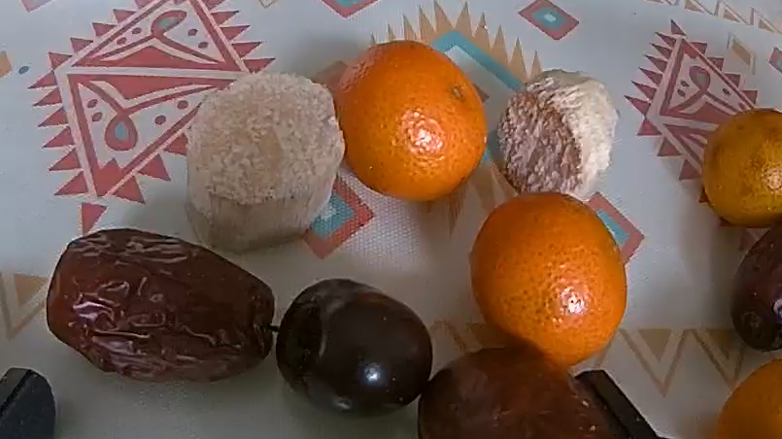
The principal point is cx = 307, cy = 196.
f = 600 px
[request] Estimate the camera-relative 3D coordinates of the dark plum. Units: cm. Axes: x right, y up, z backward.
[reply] (0.7, -2.3, -9.5)
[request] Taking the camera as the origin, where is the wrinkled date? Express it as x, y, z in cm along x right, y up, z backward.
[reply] (-2.6, -1.8, -10.0)
